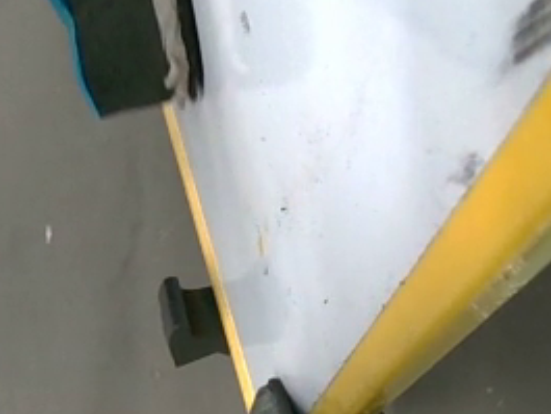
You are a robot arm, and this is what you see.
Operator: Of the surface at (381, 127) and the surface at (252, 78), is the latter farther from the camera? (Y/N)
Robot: Y
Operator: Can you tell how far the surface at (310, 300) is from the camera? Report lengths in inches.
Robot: 4.4
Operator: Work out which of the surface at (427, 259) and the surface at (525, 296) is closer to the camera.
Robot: surface at (427, 259)
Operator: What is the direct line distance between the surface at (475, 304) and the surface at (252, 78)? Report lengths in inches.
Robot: 2.5
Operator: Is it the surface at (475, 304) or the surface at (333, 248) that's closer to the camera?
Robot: surface at (475, 304)
